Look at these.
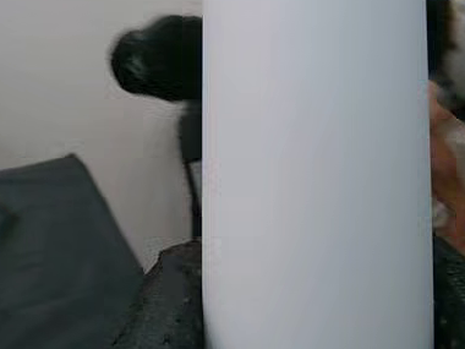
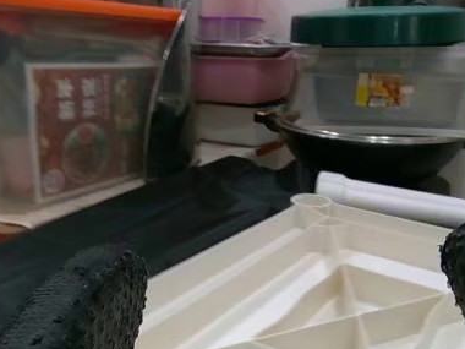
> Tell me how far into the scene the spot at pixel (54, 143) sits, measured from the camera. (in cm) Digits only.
70.9
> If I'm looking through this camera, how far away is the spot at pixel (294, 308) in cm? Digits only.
40.1
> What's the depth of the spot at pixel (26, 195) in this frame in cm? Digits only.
71.4
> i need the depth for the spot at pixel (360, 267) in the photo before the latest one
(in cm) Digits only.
6.3
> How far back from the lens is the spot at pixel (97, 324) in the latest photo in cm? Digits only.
7.4
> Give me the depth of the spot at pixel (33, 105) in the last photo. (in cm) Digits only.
67.6
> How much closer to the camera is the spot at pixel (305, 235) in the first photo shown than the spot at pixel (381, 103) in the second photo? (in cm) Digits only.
79.8
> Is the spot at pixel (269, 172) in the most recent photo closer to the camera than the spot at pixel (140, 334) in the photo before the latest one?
no
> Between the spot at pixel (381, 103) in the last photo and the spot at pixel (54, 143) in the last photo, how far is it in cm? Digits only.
53.2
